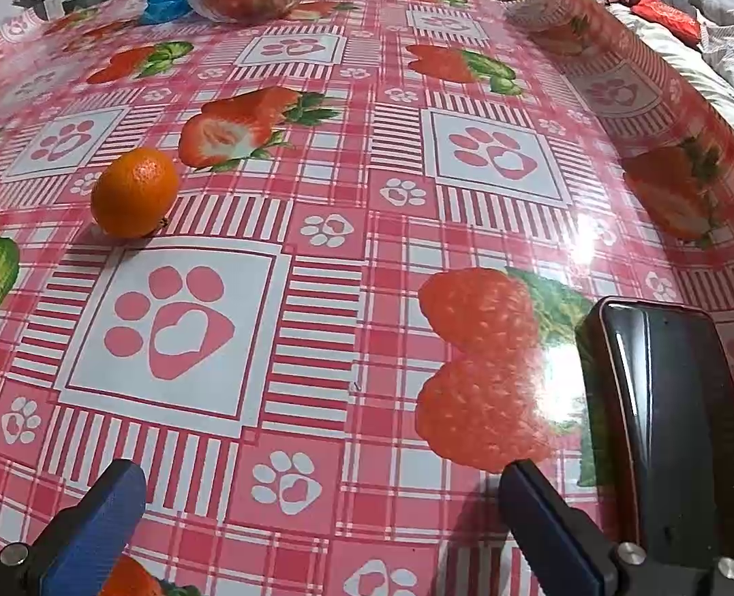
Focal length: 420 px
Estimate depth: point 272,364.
About 12.7 centimetres
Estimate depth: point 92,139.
About 20.0 centimetres
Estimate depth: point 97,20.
About 38.9 centimetres
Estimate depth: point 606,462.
About 11.6 centimetres
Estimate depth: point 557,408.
About 12.7 centimetres
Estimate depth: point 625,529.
About 10.0 centimetres
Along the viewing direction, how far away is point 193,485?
About 10.2 centimetres
